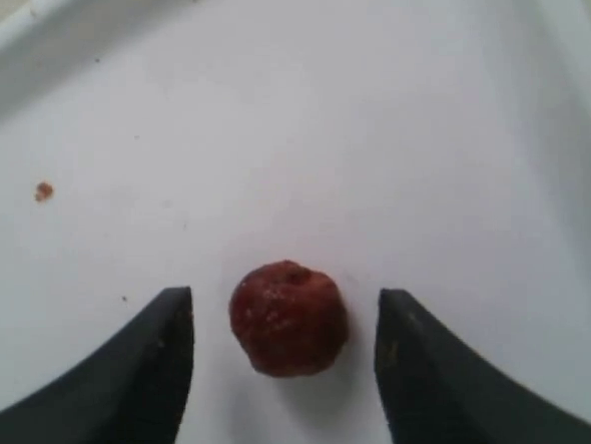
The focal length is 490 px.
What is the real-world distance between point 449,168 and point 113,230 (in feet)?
0.316

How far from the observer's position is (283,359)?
0.117 metres

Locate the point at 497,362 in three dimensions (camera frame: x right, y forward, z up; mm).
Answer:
(49, 125, -34)

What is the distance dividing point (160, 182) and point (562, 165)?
102 millimetres

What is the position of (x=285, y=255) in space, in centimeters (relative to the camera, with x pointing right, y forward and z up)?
(-0.3, 13.4, -0.9)

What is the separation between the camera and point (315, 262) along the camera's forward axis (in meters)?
0.132

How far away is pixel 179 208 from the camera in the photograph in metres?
0.140

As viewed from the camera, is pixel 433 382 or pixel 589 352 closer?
pixel 433 382

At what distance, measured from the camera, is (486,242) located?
12.0 cm

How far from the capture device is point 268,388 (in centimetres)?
14.3

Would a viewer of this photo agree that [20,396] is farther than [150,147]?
Yes

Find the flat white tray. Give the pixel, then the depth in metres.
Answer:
(367, 125), 0.122 metres

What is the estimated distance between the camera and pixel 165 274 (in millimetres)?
145

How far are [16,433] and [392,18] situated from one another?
109 millimetres

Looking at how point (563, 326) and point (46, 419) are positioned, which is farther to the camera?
point (563, 326)

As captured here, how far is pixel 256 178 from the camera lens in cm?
13.2

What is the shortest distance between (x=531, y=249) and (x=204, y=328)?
0.292 ft

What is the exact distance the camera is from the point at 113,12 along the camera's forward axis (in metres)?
0.131
